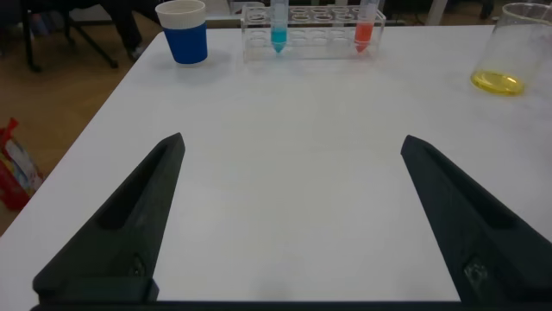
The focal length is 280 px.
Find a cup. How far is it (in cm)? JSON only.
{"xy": [181, 13], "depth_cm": 41.9}
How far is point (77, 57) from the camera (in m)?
2.221
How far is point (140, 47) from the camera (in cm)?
210.7
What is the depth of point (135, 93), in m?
0.429
